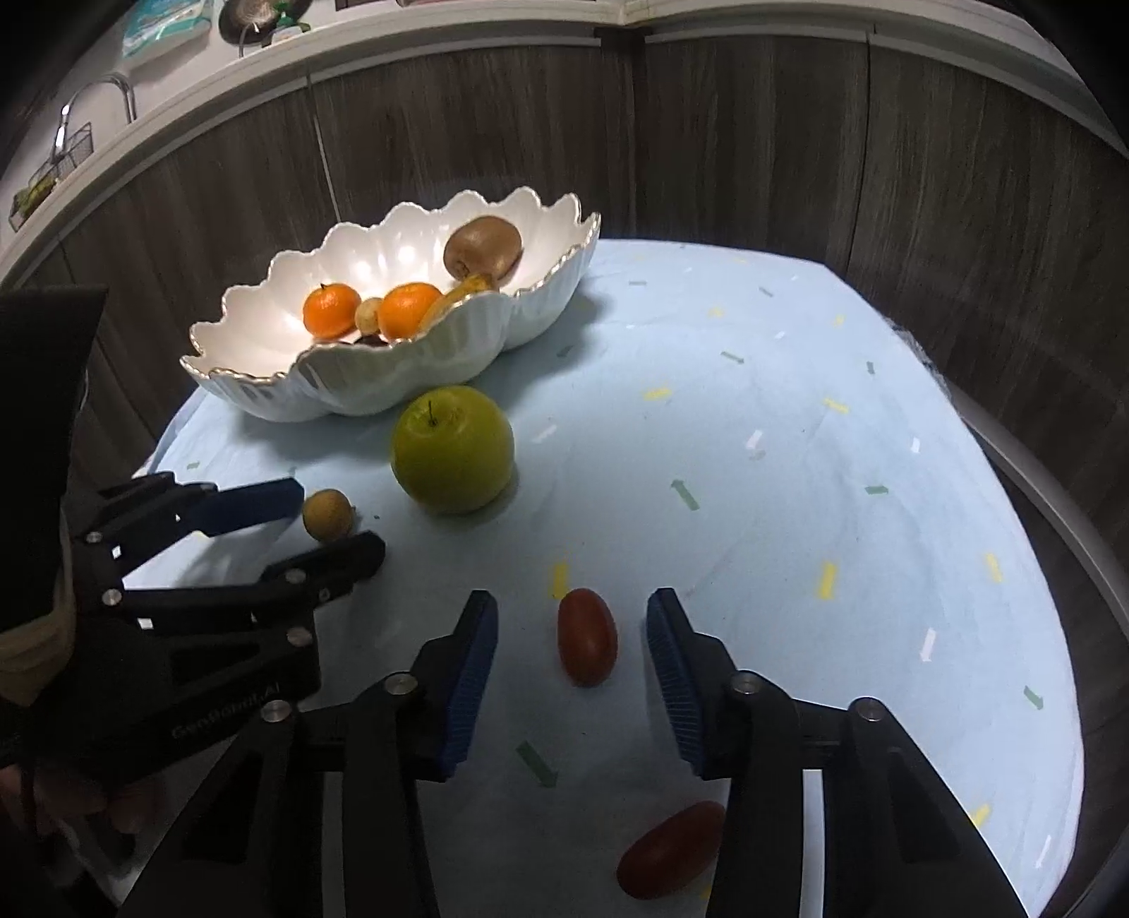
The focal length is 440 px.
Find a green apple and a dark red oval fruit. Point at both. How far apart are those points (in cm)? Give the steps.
Green apple: at (452, 441), depth ≈ 14.4 cm
Dark red oval fruit: at (586, 635), depth ≈ 12.1 cm
Offset in the image plane ≈ 7.4 cm
Depth offset = 14.4 − 12.1 = 2.3 cm
Total distance = √(offset in the image plane² + depth offset²) = √(7.4² + 2.3²) = 7.7 cm
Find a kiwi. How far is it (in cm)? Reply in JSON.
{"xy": [487, 243], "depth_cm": 27.5}
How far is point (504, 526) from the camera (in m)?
0.165
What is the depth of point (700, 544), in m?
0.152
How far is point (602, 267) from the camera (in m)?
0.334
